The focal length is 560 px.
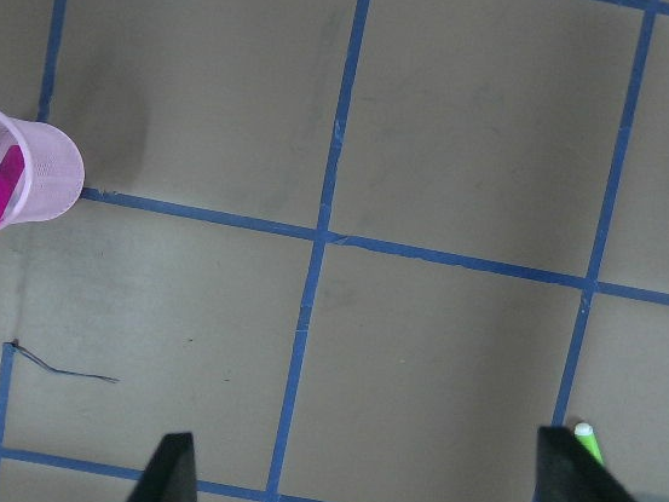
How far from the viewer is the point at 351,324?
493 millimetres

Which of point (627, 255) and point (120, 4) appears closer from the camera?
point (120, 4)

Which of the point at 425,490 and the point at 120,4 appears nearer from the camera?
the point at 120,4

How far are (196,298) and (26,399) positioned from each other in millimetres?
177

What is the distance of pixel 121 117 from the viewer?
1.521ft

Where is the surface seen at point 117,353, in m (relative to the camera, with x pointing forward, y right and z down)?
(0.488, -0.189, 0.090)

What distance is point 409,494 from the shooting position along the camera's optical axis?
513 millimetres

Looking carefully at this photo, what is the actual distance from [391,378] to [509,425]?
11.5cm

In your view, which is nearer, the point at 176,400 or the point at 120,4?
the point at 120,4

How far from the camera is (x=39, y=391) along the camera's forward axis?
1.604 feet

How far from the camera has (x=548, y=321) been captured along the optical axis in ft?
1.64

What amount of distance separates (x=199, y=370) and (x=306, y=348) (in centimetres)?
9.6

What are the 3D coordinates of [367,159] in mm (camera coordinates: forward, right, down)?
(476, 28, -78)

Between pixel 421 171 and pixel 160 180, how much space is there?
0.22 m

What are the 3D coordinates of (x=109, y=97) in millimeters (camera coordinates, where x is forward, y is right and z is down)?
(461, -187, -128)

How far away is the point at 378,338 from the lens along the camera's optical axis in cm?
49.5

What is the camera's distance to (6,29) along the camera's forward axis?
45.1cm

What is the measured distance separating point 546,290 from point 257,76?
0.31 meters

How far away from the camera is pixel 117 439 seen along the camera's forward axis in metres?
0.50

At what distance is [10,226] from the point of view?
0.47 m

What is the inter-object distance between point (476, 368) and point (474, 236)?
11.7cm
